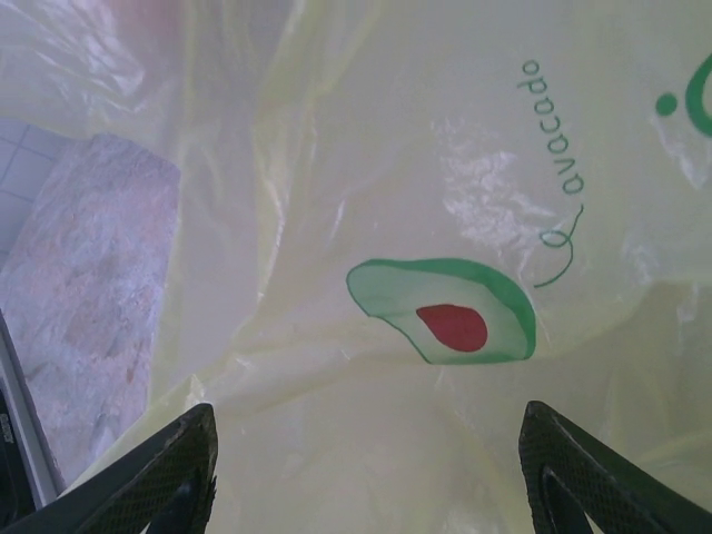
**Guess how far the spot at pixel [177, 517] is from the lens.**
around 8.2 cm

**Is it the spot at pixel [546, 497] or the spot at pixel [72, 236] that's farther from the camera?**
the spot at pixel [72, 236]

**I want the depth gap: how far behind the spot at pixel [605, 235] is the spot at pixel [32, 159]?**
around 42.9 cm

